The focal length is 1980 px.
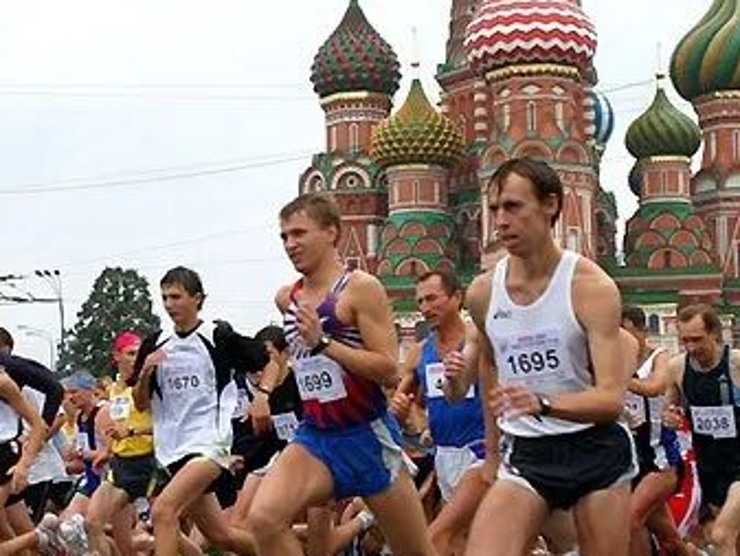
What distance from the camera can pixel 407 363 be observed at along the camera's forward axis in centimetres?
1140

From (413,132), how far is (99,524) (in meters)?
61.9

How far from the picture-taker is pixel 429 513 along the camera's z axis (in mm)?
14891

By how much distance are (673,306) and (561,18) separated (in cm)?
1132

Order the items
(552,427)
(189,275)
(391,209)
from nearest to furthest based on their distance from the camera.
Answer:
(552,427)
(189,275)
(391,209)

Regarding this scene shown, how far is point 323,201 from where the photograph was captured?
8551mm

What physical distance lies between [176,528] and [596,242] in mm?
64801

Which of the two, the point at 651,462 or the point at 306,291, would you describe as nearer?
the point at 306,291

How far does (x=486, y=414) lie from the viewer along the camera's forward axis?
7.33m

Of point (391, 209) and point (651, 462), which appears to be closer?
point (651, 462)

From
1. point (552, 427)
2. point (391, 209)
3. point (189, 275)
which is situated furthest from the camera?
point (391, 209)

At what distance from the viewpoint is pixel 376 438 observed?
8.28 metres

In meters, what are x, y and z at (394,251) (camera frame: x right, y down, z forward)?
(0.91, -1.00, 74.73)

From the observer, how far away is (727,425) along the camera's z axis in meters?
11.8

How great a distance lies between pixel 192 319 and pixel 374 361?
11.0 ft

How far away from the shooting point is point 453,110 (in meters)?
78.9

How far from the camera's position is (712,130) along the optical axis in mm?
78437

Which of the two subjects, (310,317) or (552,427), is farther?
(310,317)

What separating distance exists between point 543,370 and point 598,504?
471 mm

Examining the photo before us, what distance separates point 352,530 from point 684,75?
66846 mm

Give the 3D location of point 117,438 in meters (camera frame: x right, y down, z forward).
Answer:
(-1.87, 1.19, 14.61)

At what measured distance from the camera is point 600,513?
6.43 metres

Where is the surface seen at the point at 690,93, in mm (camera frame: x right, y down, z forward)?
(12693, -7316, 79012)
